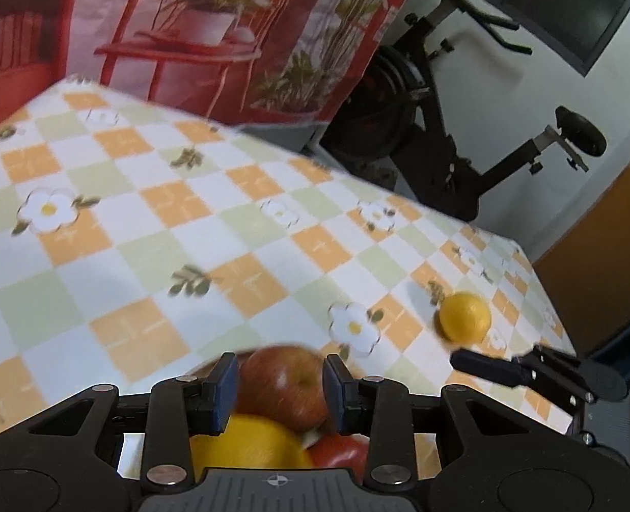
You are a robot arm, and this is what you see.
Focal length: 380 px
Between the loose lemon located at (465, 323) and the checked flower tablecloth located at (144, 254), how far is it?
Around 31.6 centimeters
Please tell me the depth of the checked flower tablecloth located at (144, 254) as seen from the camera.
Around 28.3 centimeters
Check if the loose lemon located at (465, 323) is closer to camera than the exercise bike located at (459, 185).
Yes
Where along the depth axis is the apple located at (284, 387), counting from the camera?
Around 19.9 centimeters
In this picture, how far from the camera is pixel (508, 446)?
Around 6.4 centimeters
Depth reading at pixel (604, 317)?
Around 81.3 centimeters
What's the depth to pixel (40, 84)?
Around 50.7 centimeters
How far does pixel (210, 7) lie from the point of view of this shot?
Around 67.0 centimeters
